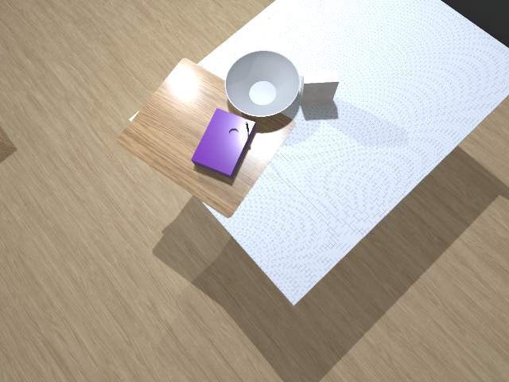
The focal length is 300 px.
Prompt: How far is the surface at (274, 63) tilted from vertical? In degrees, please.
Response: 49

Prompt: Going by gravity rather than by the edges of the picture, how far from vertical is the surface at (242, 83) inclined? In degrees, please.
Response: 53

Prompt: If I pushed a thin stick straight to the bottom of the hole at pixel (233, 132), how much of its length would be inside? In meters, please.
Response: 0.008

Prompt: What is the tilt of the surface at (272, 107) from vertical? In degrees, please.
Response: 53

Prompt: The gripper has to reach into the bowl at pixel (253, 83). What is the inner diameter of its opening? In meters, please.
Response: 0.244

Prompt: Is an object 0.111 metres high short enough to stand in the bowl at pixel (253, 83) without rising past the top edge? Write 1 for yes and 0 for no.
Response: 0

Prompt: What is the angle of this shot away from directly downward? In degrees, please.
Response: 14

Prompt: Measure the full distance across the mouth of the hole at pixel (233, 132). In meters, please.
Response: 0.032

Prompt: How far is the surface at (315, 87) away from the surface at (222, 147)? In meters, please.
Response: 0.348

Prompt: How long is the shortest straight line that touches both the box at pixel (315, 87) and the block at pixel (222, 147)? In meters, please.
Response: 0.173

